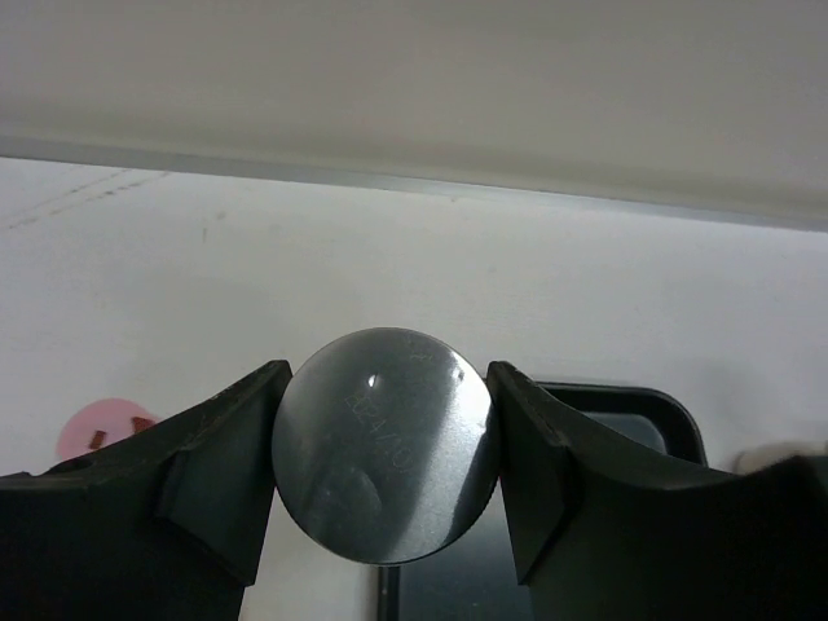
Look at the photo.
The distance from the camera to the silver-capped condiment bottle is 12 centimeters.
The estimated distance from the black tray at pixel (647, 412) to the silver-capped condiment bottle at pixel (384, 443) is 34 centimeters.
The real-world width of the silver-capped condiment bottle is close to 6 centimeters.
